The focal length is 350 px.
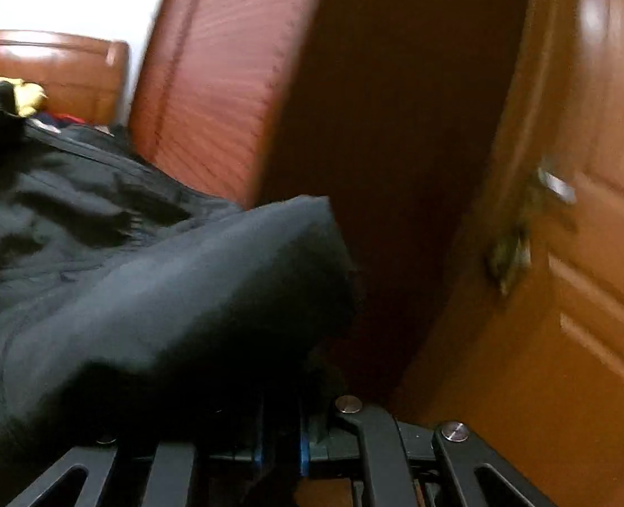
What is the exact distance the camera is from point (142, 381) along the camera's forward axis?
6.9 cm

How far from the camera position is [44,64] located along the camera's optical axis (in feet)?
3.878

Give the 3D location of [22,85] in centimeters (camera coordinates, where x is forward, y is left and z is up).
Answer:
(109.9, 140.5, 82.0)

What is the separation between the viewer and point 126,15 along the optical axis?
1.389 metres

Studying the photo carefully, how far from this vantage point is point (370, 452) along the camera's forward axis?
2.57 inches

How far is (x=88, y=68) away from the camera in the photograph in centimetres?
135.5

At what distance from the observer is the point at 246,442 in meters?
0.072

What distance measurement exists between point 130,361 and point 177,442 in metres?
0.022

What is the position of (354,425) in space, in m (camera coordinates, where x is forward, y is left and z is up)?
(0.076, -0.011, -0.041)

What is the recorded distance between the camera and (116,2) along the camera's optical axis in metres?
1.313

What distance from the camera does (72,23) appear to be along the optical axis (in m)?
1.210

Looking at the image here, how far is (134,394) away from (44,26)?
211.4 cm

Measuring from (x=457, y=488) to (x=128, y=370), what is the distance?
0.248 ft

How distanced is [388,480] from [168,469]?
0.145 feet

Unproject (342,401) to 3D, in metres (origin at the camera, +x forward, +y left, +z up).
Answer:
(0.082, -0.008, -0.038)

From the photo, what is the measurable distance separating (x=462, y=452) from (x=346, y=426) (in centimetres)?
3.0

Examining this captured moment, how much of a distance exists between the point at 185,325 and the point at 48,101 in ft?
6.364

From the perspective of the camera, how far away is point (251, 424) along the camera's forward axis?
0.254 ft
